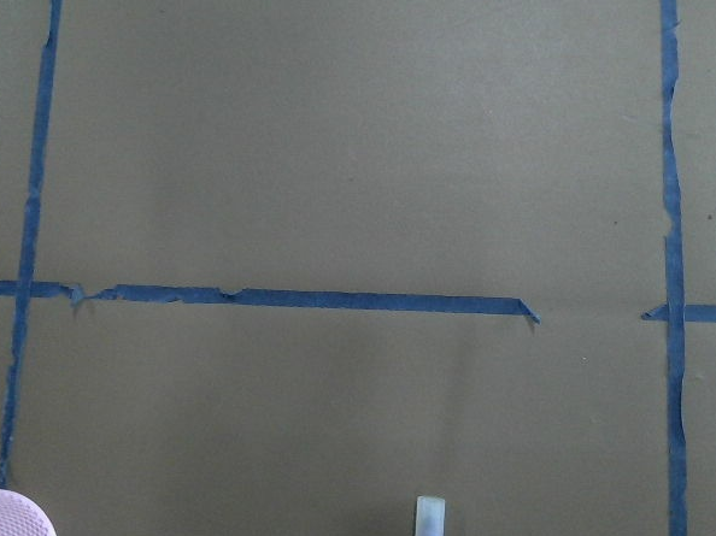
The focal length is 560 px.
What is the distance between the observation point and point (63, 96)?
1.215ft

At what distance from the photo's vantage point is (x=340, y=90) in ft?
1.171

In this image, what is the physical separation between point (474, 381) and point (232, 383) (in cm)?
14.6

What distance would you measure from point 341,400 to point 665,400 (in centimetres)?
18.9

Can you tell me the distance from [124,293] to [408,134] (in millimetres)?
203

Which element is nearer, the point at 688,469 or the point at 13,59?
the point at 688,469

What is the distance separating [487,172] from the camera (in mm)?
343

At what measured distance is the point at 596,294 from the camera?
32.9 cm

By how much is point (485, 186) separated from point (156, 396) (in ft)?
0.785

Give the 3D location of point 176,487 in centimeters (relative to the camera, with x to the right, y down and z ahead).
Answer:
(-10.8, 13.1, 33.5)

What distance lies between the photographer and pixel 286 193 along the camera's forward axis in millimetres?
351

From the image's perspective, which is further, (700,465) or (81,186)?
(81,186)

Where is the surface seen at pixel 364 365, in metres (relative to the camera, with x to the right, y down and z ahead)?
(0.004, 0.059, 0.335)

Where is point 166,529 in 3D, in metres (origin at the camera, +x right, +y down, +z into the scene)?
(-0.113, 0.155, 0.332)

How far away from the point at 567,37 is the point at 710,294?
18.0 cm

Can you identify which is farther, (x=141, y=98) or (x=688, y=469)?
(x=141, y=98)

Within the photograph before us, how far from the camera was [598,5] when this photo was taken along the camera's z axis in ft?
1.150

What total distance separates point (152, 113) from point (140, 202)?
59mm

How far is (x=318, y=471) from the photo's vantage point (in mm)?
330

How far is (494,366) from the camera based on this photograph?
12.94 inches

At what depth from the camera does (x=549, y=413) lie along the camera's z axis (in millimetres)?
323
